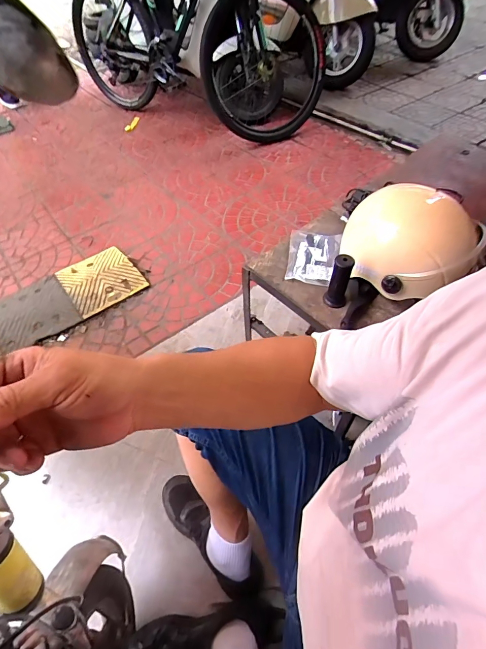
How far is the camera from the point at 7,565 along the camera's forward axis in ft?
1.31

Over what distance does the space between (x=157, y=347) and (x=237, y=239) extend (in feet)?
1.92

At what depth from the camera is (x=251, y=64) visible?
6.029ft

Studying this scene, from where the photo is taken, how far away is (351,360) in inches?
14.52

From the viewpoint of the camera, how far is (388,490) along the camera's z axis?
0.31m

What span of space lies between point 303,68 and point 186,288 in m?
1.92

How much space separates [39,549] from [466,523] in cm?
95.7

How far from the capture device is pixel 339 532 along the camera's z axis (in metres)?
0.42

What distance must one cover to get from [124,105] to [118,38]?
0.36 m

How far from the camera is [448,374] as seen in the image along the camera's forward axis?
28.2 centimetres

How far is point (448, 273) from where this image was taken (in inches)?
24.94

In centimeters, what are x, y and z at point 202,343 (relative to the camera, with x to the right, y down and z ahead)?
(-12.4, 5.8, 111.3)

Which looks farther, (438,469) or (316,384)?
(316,384)

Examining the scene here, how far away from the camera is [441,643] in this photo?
23.4 cm

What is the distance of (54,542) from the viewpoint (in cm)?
85.8

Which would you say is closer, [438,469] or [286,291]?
[438,469]

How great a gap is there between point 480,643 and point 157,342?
3.245 feet

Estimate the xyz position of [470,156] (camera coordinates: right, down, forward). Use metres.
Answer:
(0.651, -0.481, 1.050)

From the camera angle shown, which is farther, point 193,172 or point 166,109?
point 166,109

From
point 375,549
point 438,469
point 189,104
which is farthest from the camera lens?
point 189,104

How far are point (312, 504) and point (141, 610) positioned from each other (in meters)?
0.53

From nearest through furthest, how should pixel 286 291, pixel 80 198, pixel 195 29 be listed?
1. pixel 286 291
2. pixel 80 198
3. pixel 195 29

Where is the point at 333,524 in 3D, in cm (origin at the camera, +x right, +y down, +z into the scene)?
(10.8, 23.9, 43.8)
